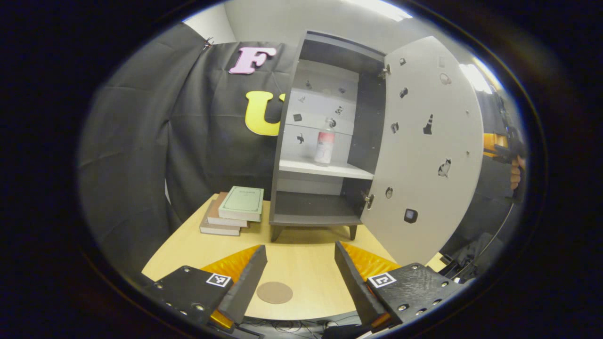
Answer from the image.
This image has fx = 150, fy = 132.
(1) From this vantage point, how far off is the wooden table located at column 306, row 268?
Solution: Estimated at 44.4 centimetres.
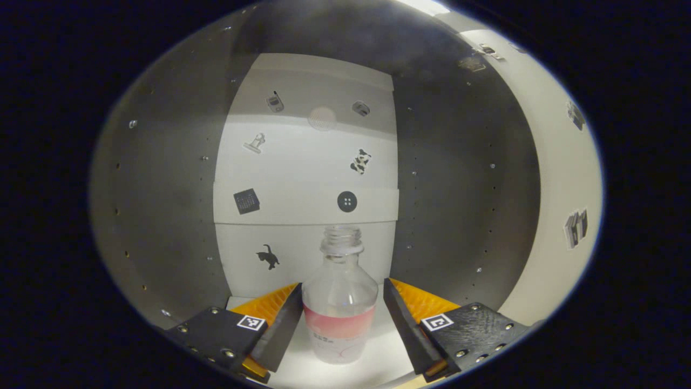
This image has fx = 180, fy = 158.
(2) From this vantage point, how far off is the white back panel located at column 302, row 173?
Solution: Estimated at 31.5 centimetres.
